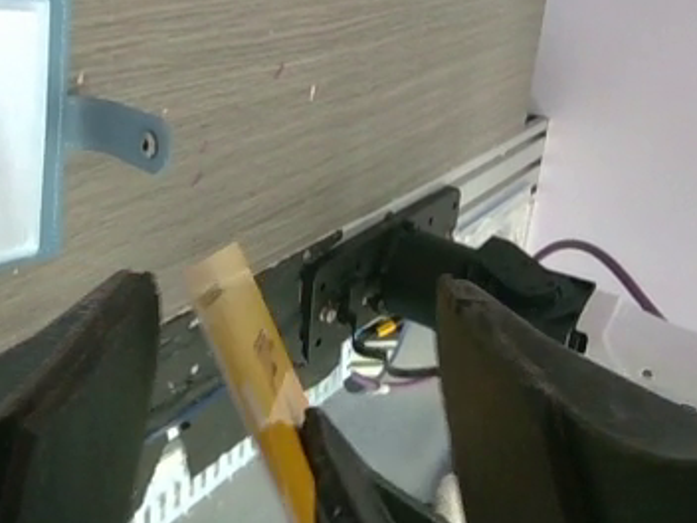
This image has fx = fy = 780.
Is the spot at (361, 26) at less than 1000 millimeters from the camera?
Yep.
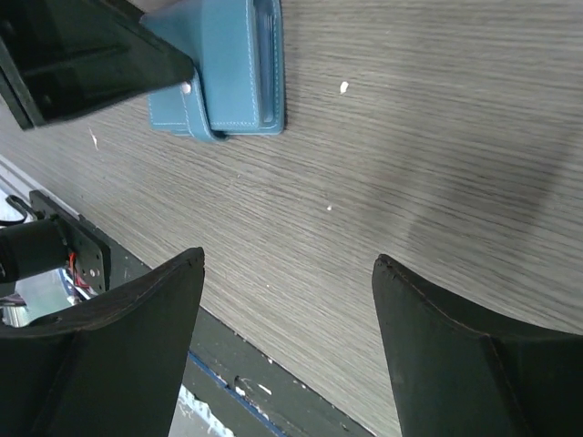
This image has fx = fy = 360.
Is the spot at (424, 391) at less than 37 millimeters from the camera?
Nope.
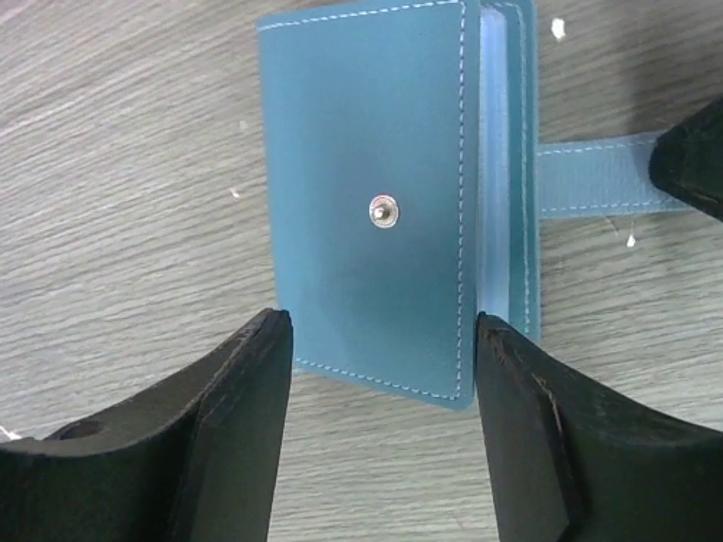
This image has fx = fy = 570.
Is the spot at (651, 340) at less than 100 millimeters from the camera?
Nope.
